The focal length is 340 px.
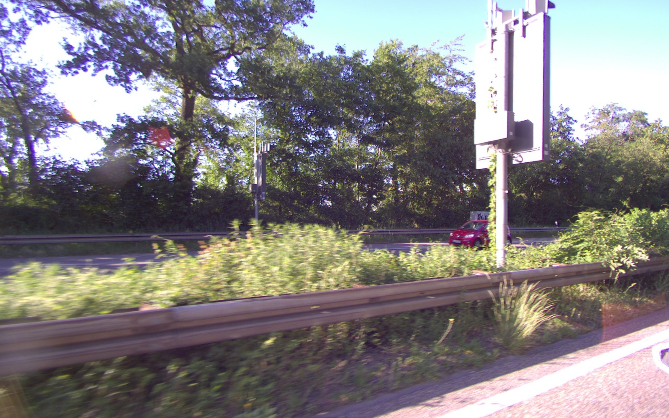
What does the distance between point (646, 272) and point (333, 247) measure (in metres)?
7.19

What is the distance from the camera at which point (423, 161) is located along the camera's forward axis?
2203cm

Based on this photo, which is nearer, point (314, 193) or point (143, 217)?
point (143, 217)

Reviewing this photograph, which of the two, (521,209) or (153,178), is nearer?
(153,178)

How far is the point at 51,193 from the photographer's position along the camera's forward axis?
15.7m

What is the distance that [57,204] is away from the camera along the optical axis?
15793 mm

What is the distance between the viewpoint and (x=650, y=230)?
7.18 meters

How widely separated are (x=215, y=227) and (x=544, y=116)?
16036 millimetres

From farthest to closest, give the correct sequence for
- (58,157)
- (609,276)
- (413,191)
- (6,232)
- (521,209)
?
(521,209)
(413,191)
(58,157)
(6,232)
(609,276)

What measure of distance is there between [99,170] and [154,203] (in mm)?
2803

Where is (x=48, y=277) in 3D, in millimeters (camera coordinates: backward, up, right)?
(-8727, -1621, -7349)

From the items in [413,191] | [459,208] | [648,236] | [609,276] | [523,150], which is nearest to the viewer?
[523,150]

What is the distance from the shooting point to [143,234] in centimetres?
1462

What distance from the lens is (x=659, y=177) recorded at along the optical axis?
39.4 m

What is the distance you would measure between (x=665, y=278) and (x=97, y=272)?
13.6 metres

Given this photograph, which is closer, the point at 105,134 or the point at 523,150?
the point at 523,150

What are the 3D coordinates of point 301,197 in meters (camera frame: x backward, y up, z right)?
(-21.97, 0.88, -2.30)

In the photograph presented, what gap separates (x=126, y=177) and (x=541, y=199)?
115 feet

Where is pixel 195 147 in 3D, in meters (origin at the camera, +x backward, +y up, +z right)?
(-20.04, 3.61, -8.25)

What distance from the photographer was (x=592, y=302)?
17.4 ft

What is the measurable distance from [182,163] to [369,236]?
10900 millimetres

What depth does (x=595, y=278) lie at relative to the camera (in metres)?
6.20

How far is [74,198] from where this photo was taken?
1674 centimetres
